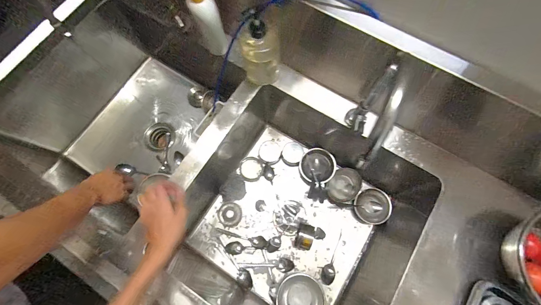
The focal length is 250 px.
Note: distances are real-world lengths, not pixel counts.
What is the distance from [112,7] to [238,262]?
97.2cm

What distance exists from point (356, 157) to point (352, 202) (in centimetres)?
14.7

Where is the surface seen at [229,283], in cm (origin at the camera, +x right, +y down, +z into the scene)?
(-12.8, 40.7, 78.1)

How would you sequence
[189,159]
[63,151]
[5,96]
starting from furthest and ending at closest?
[63,151]
[5,96]
[189,159]

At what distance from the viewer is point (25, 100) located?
795mm

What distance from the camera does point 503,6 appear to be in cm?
75.2

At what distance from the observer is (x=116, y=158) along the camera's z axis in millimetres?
1043

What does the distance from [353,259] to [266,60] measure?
649 mm

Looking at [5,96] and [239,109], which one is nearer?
[239,109]

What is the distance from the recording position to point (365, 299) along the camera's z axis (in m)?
0.746

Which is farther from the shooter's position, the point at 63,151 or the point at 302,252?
the point at 63,151

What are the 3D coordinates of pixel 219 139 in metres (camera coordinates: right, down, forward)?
(-0.126, -0.033, 0.629)

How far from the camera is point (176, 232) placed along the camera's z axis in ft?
1.533

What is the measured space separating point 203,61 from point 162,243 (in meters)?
0.683

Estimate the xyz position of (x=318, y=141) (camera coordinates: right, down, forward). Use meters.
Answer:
(0.171, -0.039, 0.892)

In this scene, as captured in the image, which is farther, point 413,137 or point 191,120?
point 191,120

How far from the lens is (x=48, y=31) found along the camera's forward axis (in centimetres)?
76.6

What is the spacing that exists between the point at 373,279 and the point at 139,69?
3.734ft

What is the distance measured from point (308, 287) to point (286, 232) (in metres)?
0.172

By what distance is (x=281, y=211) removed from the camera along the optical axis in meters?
0.851

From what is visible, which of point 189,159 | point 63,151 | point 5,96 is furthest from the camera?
point 63,151

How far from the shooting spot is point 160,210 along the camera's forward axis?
47.7cm

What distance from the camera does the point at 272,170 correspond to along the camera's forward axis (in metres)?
0.889
